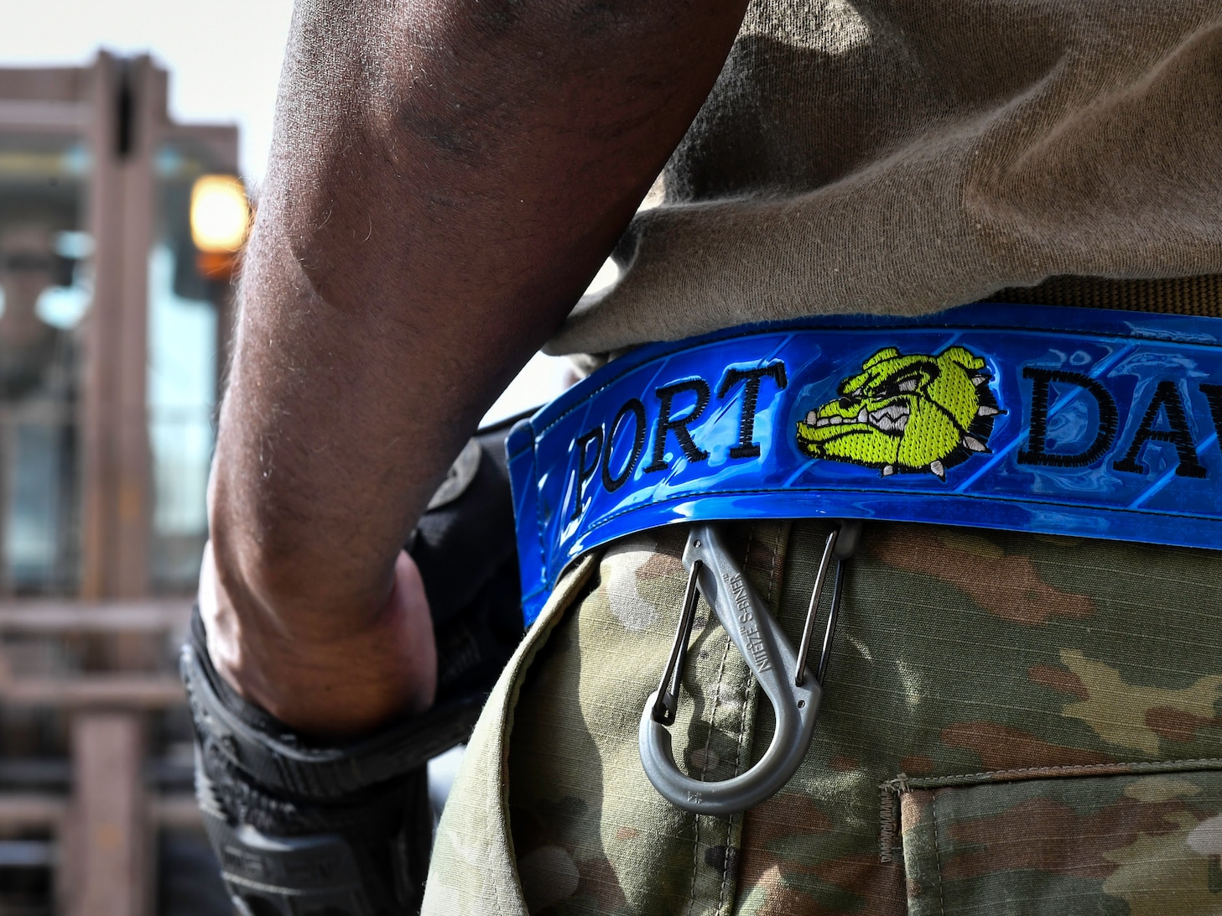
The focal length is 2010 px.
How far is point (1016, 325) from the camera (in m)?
0.456
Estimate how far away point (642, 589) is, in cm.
48.1
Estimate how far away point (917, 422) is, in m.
0.456
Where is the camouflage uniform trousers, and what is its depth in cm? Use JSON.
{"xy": [1037, 740], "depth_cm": 44.3}
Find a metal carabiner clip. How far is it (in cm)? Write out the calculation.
Location: (762, 663)
Edges: (709, 814), (843, 525)
Apparent size = √((843 − 709)² + (814 − 525)²) = 319 px
True size ≈ 7.2 cm
Depth = focal length × true size ÷ apparent size = 2010 × 7.2 ÷ 319 = 45.4 cm
